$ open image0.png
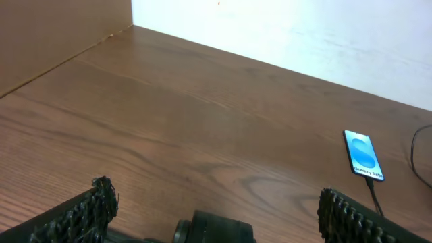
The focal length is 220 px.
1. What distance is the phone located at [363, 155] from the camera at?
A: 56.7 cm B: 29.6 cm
A: 56.7 cm
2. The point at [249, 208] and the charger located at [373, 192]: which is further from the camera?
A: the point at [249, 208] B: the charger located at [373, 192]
B: the charger located at [373, 192]
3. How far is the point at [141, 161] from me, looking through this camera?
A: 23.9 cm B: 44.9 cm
B: 44.9 cm
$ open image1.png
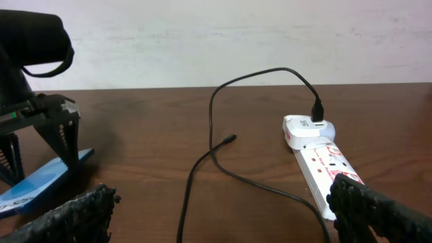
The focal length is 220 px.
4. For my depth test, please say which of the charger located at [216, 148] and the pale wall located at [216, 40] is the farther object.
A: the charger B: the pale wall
B: the pale wall
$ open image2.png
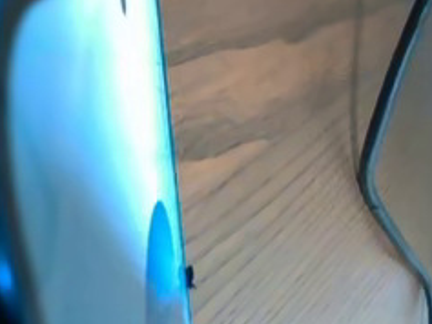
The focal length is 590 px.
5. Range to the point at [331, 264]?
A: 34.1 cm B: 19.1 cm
B: 19.1 cm
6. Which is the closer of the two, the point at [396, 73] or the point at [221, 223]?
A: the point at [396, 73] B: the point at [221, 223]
B: the point at [221, 223]
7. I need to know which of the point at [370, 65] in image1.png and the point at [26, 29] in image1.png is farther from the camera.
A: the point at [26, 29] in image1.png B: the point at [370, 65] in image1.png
B: the point at [370, 65] in image1.png
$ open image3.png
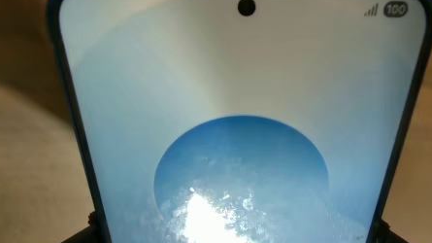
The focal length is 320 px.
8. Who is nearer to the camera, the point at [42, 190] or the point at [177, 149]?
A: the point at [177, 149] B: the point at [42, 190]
A: the point at [177, 149]
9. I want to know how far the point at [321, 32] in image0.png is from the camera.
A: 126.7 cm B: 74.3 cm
B: 74.3 cm
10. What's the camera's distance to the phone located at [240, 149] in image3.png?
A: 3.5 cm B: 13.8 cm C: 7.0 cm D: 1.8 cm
C: 7.0 cm
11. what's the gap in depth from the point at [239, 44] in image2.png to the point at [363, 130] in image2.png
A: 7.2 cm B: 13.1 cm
A: 7.2 cm
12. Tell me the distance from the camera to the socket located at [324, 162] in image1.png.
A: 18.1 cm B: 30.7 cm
B: 30.7 cm
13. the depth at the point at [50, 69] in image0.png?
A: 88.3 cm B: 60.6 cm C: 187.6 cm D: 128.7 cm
B: 60.6 cm
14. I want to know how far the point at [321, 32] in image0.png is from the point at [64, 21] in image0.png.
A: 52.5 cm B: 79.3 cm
B: 79.3 cm
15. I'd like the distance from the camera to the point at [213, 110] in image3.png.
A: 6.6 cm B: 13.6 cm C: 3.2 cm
A: 6.6 cm
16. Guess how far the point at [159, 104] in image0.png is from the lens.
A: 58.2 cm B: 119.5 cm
A: 58.2 cm
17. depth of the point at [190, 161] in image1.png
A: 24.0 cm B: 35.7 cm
B: 35.7 cm
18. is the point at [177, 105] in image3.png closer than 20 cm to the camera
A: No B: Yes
B: Yes
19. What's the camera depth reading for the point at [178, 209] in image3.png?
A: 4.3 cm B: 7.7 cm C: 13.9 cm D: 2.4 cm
B: 7.7 cm
